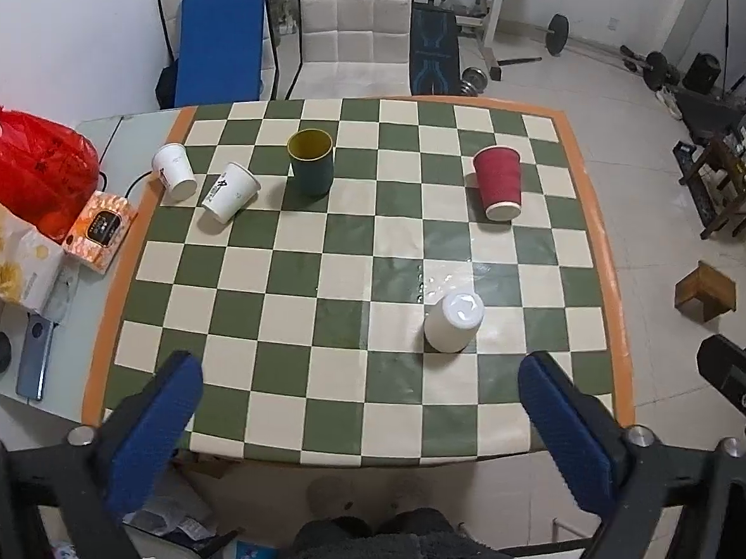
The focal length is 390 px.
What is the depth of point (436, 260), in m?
0.596
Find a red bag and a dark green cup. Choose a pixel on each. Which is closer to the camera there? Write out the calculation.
Red bag: at (37, 165), depth ≈ 50.9 cm
Dark green cup: at (311, 148), depth ≈ 61.1 cm
Depths: 50.9 < 61.1
Answer: red bag
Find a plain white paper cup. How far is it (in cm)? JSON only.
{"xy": [170, 163], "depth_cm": 61.6}
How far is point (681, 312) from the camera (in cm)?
126.9
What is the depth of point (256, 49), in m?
1.111
